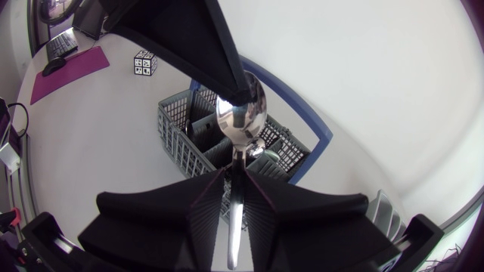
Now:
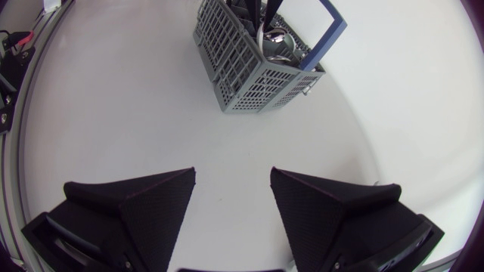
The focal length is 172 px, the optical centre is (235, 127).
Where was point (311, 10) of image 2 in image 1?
[261, 35]
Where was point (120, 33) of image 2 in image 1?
[96, 181]
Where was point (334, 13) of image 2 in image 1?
[319, 134]
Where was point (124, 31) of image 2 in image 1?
[98, 176]
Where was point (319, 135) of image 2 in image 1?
[316, 184]
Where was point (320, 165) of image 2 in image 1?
hidden
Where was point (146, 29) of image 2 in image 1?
[116, 164]
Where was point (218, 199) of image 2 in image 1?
out of view
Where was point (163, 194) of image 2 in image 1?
on the gripper
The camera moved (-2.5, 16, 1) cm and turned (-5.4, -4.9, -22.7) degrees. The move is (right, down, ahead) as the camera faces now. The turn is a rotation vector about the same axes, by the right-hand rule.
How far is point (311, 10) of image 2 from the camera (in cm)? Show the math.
Match in image 1: (261, 35)
Lens distortion: too large to triangulate
Estimated depth ≈ 59.4 cm
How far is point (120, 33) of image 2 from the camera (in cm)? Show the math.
Match in image 1: (96, 181)
Lens distortion: too large to triangulate
Estimated depth ≈ 24.6 cm
